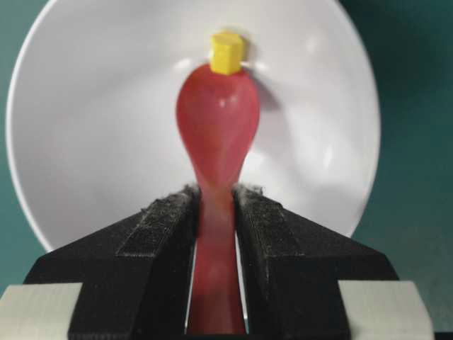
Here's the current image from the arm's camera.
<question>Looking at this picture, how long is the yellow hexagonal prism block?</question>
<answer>approximately 1.8 cm</answer>
